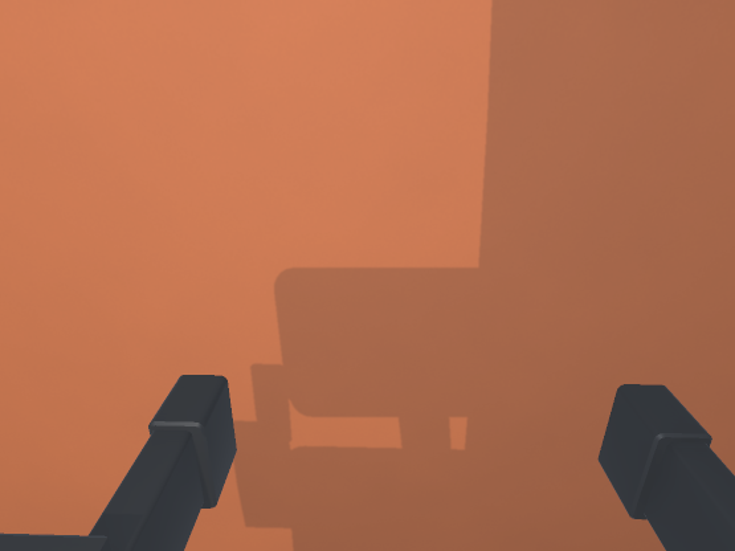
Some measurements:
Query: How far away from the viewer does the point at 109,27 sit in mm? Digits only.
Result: 110
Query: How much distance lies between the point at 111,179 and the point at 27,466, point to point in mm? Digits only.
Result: 115
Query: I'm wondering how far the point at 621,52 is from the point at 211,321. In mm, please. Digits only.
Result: 127
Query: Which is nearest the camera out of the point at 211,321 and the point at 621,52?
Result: point at 621,52
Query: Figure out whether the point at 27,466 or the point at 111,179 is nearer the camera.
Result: point at 111,179
